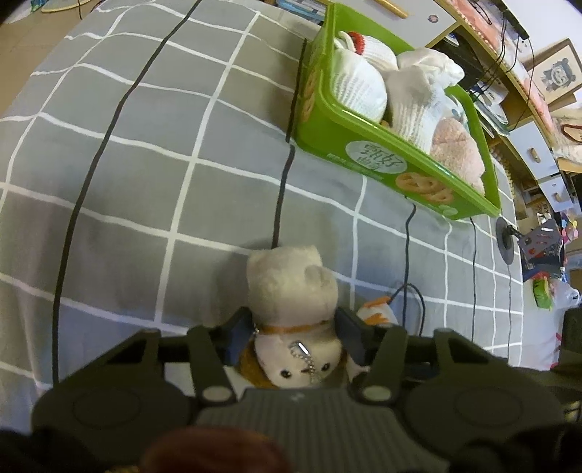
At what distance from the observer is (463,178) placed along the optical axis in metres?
0.235

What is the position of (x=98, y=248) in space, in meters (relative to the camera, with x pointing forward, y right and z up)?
(0.135, -0.122, 0.001)

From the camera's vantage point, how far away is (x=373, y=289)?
22.6 centimetres

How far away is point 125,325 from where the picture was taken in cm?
13.6

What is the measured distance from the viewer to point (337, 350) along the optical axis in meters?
0.144

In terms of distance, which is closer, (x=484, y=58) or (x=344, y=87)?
(x=344, y=87)

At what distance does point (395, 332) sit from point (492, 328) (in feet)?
1.148

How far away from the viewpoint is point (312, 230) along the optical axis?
0.209 metres

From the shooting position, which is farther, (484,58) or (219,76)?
(484,58)

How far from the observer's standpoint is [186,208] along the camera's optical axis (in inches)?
6.61

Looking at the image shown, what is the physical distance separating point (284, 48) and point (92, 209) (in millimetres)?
254

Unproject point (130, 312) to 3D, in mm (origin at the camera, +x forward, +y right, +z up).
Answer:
(139, -101, -38)

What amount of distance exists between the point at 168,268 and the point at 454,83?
346 millimetres

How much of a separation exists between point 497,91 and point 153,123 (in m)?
1.213

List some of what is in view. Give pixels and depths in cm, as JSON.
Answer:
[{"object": "grey checked bedspread", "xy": [146, 163], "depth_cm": 15.8}]

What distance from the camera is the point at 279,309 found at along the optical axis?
13.3cm

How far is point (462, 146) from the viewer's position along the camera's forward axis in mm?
223

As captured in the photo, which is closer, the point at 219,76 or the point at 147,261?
the point at 147,261
